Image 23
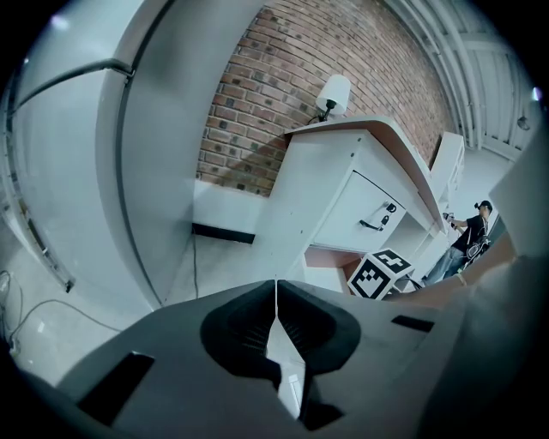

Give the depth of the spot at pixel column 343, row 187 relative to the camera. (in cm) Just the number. 24.8
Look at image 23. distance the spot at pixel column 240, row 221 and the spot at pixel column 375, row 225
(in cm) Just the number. 73.9
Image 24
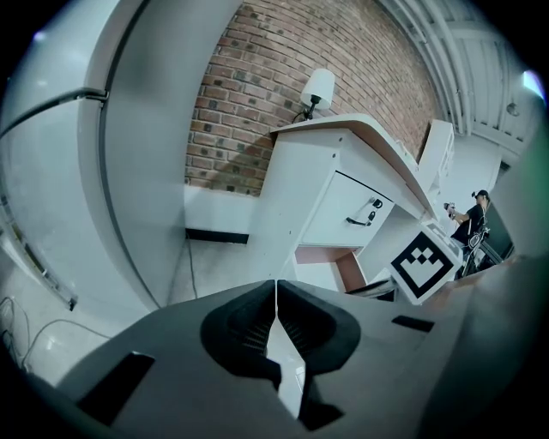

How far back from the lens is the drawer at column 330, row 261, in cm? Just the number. 53.9
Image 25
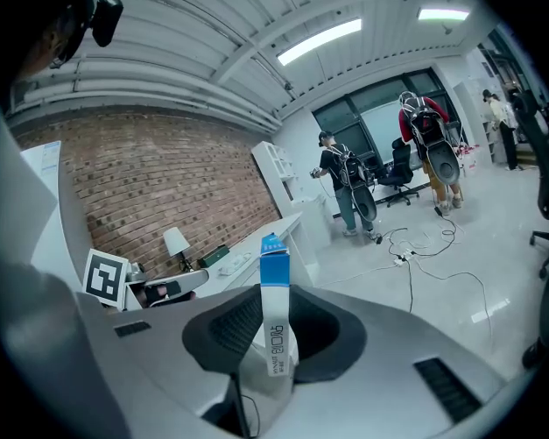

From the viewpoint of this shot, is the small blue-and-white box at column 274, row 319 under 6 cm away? no
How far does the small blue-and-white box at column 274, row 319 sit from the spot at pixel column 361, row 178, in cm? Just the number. 194.2
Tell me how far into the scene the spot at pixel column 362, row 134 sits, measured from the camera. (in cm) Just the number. 263.7
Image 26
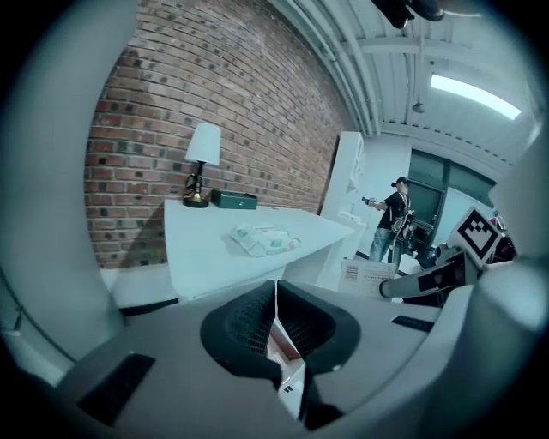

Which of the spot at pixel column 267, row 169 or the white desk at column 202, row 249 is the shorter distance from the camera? white desk at column 202, row 249
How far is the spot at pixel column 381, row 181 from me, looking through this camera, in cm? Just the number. 230.4
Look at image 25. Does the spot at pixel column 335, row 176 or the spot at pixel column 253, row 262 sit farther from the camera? spot at pixel column 335, row 176
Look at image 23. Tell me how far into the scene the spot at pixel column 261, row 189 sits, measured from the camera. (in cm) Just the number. 81.4
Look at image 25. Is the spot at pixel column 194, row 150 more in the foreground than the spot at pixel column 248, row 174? yes
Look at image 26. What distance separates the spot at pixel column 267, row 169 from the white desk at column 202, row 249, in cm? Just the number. 88.1
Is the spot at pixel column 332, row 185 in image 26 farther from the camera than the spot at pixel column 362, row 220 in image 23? yes
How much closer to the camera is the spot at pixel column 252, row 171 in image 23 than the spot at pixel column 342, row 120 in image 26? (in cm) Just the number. 94.1
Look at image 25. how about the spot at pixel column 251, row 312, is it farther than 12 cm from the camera no
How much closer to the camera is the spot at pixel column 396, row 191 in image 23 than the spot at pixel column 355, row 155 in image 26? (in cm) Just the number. 126.0
